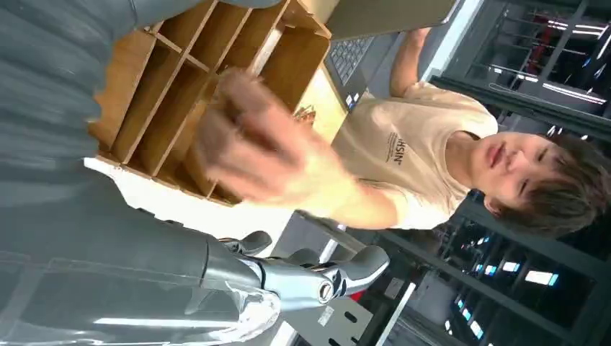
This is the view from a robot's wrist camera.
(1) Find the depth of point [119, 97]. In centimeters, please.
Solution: About 23.8 centimeters from the camera.
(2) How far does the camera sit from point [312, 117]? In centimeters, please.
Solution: Point [312, 117] sits about 60.7 centimeters away.
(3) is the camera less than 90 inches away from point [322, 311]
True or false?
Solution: true
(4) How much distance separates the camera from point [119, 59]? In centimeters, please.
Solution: Point [119, 59] sits about 23.3 centimeters away.
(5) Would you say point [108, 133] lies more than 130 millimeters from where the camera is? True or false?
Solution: true
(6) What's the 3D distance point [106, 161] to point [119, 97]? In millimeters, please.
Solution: It's about 50 millimeters.
